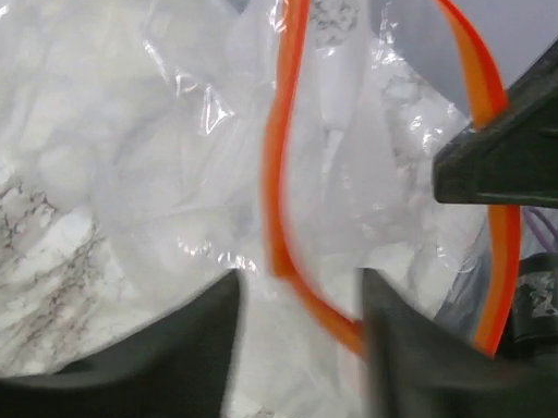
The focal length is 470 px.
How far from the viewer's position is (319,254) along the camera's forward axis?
43.6 cm

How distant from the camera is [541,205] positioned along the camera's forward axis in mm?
141

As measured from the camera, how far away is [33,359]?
326mm

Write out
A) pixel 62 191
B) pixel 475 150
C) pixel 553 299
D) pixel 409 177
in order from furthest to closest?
pixel 409 177 → pixel 62 191 → pixel 553 299 → pixel 475 150

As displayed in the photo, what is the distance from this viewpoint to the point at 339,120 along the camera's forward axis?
511mm

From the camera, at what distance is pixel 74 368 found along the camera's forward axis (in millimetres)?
78

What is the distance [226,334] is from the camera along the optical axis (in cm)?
12.1

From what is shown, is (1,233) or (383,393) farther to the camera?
(1,233)

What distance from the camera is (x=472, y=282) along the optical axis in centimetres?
48.4

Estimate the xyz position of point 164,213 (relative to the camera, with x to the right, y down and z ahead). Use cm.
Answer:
(-9.4, 0.4, 40.0)

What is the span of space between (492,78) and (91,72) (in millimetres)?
380

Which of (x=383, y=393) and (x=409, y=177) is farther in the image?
(x=409, y=177)

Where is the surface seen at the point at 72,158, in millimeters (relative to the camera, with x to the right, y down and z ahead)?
(-164, -40, 393)

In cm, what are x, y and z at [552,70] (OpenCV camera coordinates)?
(8.0, -4.1, 13.1)

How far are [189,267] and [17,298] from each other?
0.119 meters

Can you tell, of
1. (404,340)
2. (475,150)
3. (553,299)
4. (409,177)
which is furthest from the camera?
(409,177)

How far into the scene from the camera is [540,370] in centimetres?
3.5

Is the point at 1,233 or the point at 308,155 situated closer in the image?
the point at 1,233

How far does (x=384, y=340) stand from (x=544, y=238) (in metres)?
0.534

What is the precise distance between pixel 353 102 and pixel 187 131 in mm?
194

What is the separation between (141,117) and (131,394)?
396 millimetres

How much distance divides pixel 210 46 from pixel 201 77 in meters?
0.044

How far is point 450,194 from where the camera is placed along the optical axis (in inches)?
5.75
